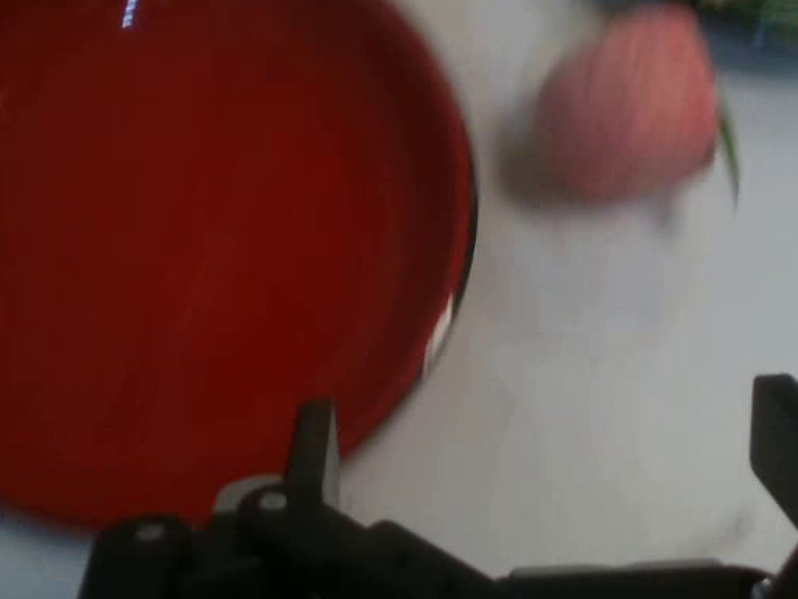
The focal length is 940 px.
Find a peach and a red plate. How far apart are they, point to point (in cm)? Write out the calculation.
Peach: at (629, 101), depth ≈ 34.8 cm
Red plate: at (165, 210), depth ≈ 38.8 cm
Gap in the image plane ≈ 18.4 cm
Depth gap = 38.8 - 34.8 = 4.0 cm
Total distance = sqrt(gap in the image plane^2 + depth gap^2) = sqrt(18.4^2 + 4.0^2) = 18.8 cm
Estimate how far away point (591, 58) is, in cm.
35.6
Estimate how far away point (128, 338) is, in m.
0.372
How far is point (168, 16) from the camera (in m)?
0.410
